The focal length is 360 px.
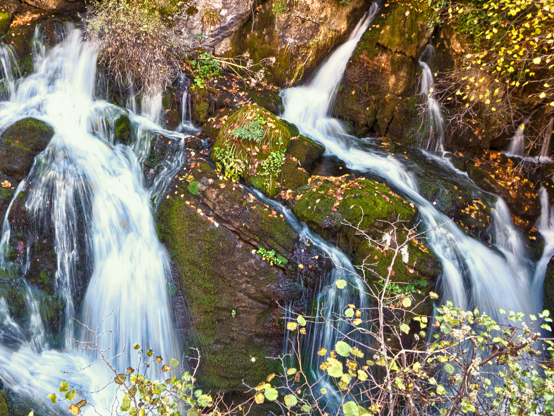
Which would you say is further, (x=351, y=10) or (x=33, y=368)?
(x=351, y=10)

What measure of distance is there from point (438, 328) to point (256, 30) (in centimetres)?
675

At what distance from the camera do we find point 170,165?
592 cm

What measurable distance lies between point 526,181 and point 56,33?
965cm

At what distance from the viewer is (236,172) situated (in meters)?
5.58

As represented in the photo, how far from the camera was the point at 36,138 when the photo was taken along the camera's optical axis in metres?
5.37

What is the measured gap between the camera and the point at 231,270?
4.75 meters

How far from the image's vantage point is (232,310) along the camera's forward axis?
4682 millimetres

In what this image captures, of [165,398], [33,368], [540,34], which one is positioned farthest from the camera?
[540,34]

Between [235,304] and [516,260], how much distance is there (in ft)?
15.6

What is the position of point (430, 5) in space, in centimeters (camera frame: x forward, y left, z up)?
(714, -289, 386)

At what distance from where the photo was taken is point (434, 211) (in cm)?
601

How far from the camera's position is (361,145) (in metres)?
7.25

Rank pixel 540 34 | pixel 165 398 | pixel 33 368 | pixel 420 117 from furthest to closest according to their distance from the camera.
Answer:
pixel 420 117
pixel 540 34
pixel 33 368
pixel 165 398

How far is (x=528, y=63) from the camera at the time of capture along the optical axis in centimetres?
666

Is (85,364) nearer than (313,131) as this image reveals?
Yes

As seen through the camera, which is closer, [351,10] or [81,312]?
[81,312]

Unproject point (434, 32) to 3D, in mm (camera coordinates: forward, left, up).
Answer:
(7546, -3137, 3541)

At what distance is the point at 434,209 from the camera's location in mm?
6074

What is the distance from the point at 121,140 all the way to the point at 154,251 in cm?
243

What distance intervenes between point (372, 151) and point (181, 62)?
4.21 meters

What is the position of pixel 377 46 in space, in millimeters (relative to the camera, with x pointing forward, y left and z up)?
(7474, -1998, 3264)

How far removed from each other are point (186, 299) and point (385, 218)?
2.97 meters
